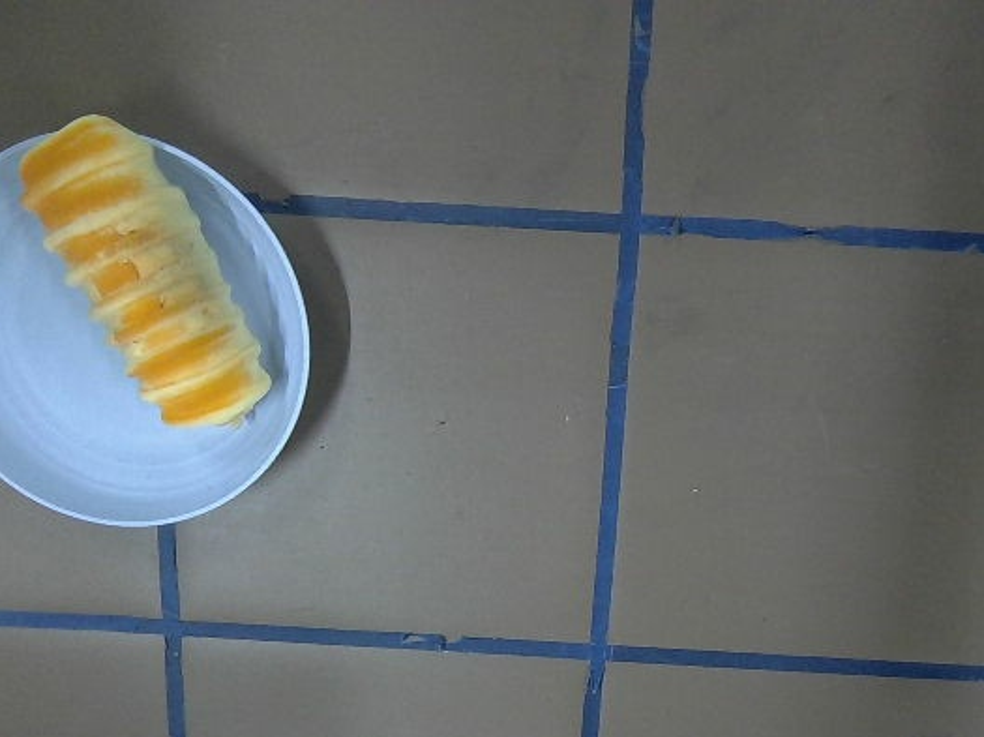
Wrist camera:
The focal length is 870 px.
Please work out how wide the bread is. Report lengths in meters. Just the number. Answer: 0.062
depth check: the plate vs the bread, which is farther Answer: plate
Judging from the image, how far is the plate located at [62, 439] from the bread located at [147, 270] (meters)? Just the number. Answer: 0.129
